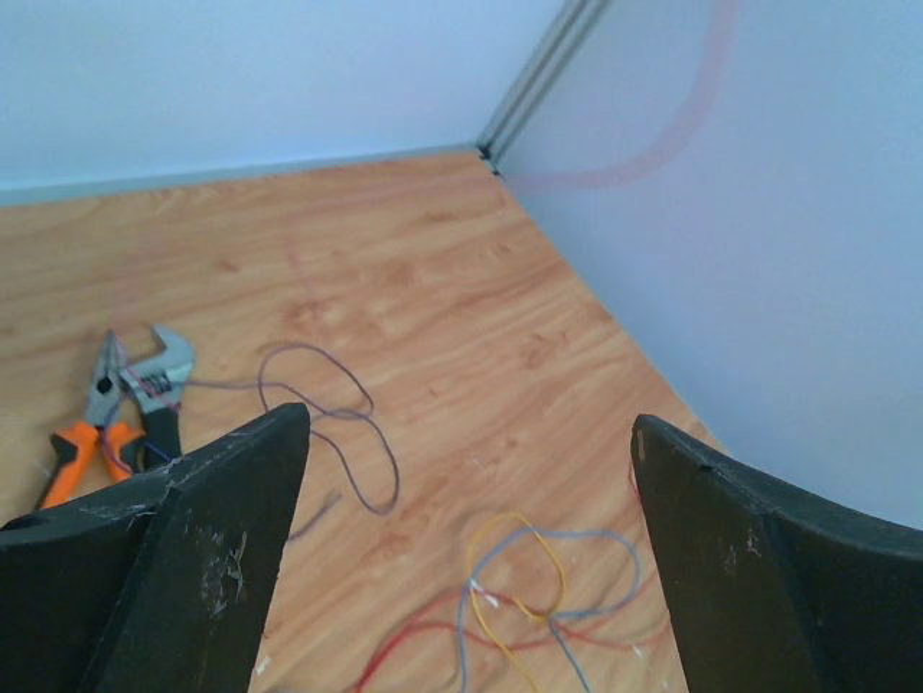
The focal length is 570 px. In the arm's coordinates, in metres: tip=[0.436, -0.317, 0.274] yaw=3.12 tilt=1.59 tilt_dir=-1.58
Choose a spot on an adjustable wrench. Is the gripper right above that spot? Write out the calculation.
Adjustable wrench: at (159, 378)
Where the gripper would land: (269, 641)
Offset right in the image ≈ -0.110 m
Offset up in the image ≈ 0.137 m
Image right, in the arm's axes = (cos(yaw), sin(yaw)) = (cos(3.12), sin(3.12)) = (-1.000, 0.022)
Image up, in the arm's axes = (-sin(yaw), cos(yaw)) = (-0.022, -1.000)
Move = offset right * image right + offset up * image up = -0.110 * (-1.000, 0.022) + 0.137 * (-0.022, -1.000) = (0.107, -0.139) m
Goal = tip + move = (0.436, -0.317) + (0.107, -0.139) = (0.543, -0.456) m
Length of the move = sqrt(0.107^2 + (-0.139)^2) = 0.175 m
Lined up (within 0.02 m)? 0.175 >= 0.02, so no
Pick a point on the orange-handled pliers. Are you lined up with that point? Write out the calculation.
Orange-handled pliers: at (75, 443)
Where the gripper would land: (269, 641)
Offset right in the image ≈ -0.133 m
Offset up in the image ≈ 0.074 m
Image right, in the arm's axes = (cos(yaw), sin(yaw)) = (cos(3.12), sin(3.12)) = (-1.000, 0.022)
Image up, in the arm's axes = (-sin(yaw), cos(yaw)) = (-0.022, -1.000)
Move = offset right * image right + offset up * image up = -0.133 * (-1.000, 0.022) + 0.074 * (-0.022, -1.000) = (0.131, -0.077) m
Goal = tip + move = (0.436, -0.317) + (0.131, -0.077) = (0.567, -0.394) m
Length of the move = sqrt(0.131^2 + (-0.077)^2) = 0.152 m
Lined up (within 0.02 m)? 0.152 >= 0.02, so no
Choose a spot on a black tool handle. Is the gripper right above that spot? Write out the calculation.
Black tool handle: at (162, 425)
Where the gripper would land: (269, 641)
Offset right in the image ≈ -0.097 m
Offset up in the image ≈ 0.107 m
Image right, in the arm's axes = (cos(yaw), sin(yaw)) = (cos(3.12), sin(3.12)) = (-1.000, 0.022)
Image up, in the arm's axes = (-sin(yaw), cos(yaw)) = (-0.022, -1.000)
Move = offset right * image right + offset up * image up = -0.097 * (-1.000, 0.022) + 0.107 * (-0.022, -1.000) = (0.095, -0.109) m
Goal = tip + move = (0.436, -0.317) + (0.095, -0.109) = (0.531, -0.426) m
Length of the move = sqrt(0.095^2 + (-0.109)^2) = 0.145 m
Lined up (within 0.02 m)? 0.145 >= 0.02, so no
